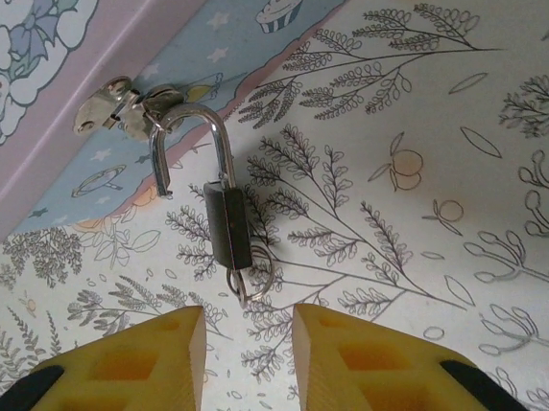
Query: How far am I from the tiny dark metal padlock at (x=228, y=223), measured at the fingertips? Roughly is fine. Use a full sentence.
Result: From the end effector fingertips to the tiny dark metal padlock at (x=228, y=223) it is 4 cm.
